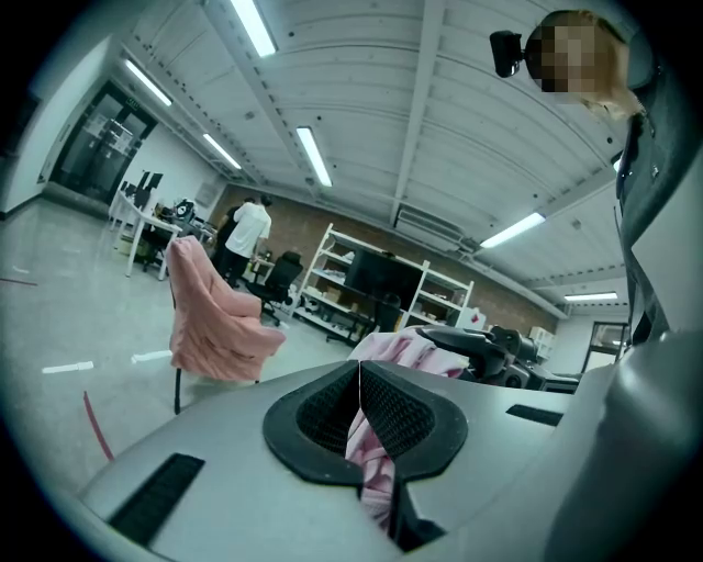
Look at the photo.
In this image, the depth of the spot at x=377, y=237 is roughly 3.71 metres.
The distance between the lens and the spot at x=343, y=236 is 3.11 metres.
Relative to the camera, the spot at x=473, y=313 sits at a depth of 2.76 metres.
